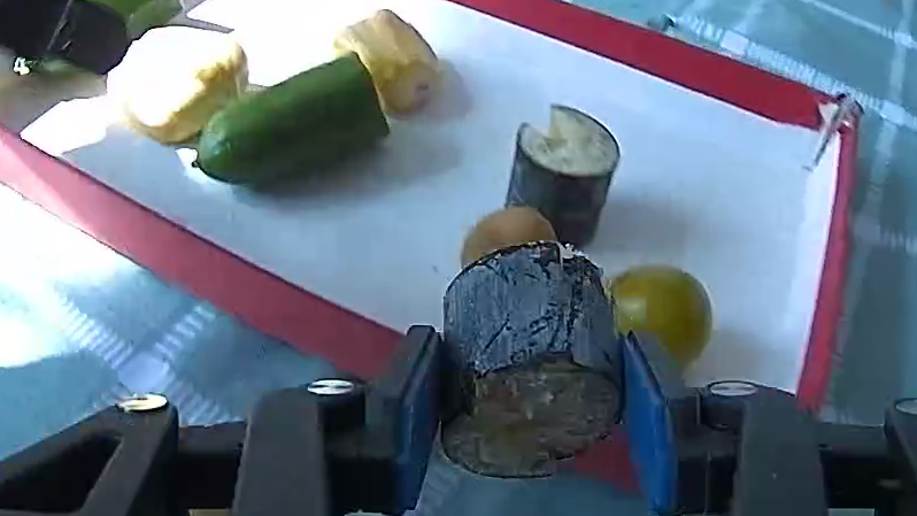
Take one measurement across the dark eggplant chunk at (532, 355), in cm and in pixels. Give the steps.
Physical size ≈ 3.8 cm
Edges: (531, 476), (533, 243)
Size in the image = √((533 - 531)² + (476 - 243)²) = 233 px
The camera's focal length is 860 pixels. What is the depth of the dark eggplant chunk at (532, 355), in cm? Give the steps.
Distance = focal length · physical size / size in the image = 860 · 3.8 / 233 = 14.0 cm
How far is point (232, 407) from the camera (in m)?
0.22
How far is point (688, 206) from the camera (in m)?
0.32
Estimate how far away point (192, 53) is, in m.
0.30
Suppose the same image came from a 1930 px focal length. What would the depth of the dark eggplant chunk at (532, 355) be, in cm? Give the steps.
Distance = focal length · physical size / size in the image = 1930 · 3.8 / 233 = 31.5 cm
